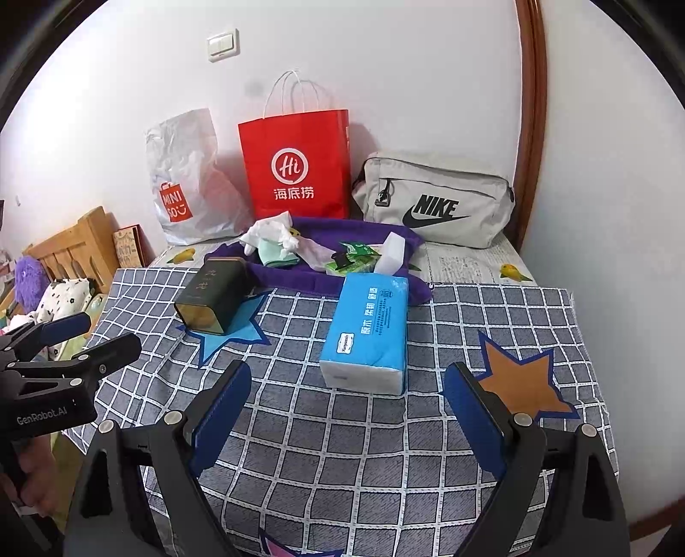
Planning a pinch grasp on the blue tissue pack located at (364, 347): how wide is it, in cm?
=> Just about 8.6 cm.
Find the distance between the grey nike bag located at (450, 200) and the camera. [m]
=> Around 0.498 m.
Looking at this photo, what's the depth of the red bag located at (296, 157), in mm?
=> Somewhere near 506 mm.
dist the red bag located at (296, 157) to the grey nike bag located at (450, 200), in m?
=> I get 0.340 m.
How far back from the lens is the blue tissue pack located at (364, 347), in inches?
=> Depth: 10.7 in.
